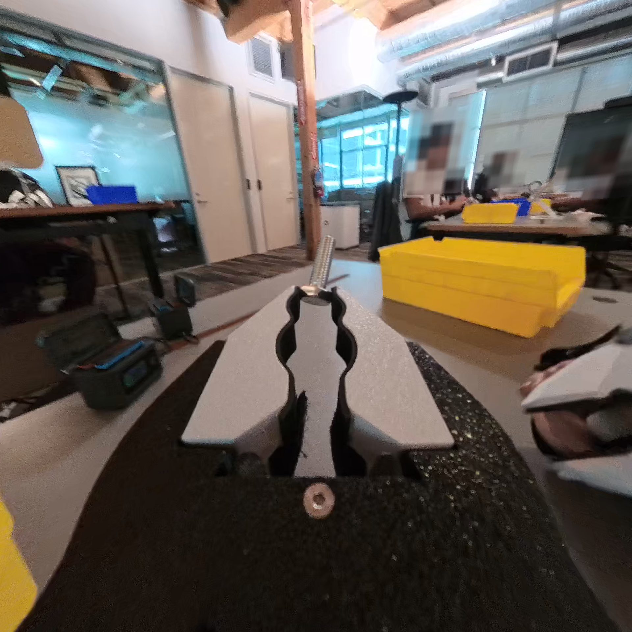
the surface at (295, 16) distance from viewpoint	2.98 m
d_depth(the surface at (287, 91), the surface at (88, 263))	3.21 m
est. distance the surface at (287, 91) to the surface at (88, 263)	4.85 m
the surface at (369, 77) depth	4.15 m
farther from camera (the surface at (164, 33) vs the surface at (443, 360))	the surface at (164, 33)
the surface at (215, 51) z-depth	3.55 m
